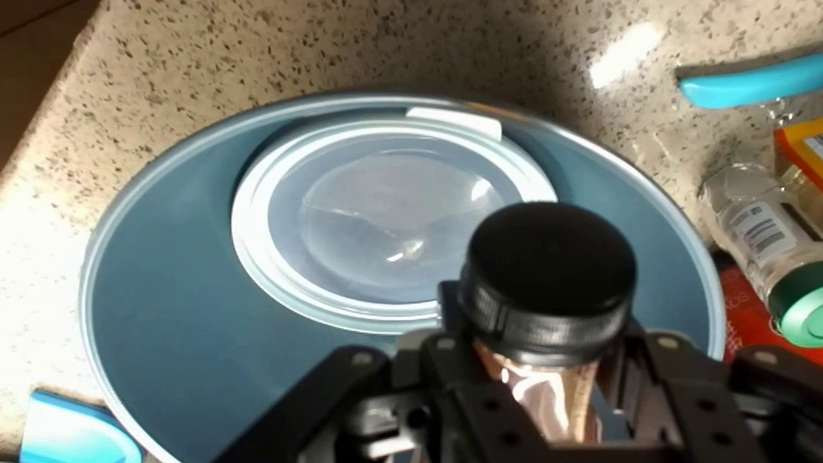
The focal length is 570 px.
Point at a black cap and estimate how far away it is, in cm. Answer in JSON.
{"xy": [547, 277], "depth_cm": 13.6}
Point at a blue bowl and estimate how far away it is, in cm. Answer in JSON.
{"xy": [200, 348], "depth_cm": 30.1}
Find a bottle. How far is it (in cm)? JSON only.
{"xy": [819, 298], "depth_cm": 25.0}
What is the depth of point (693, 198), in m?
0.349
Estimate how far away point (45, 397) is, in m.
0.471
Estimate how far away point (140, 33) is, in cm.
29.5
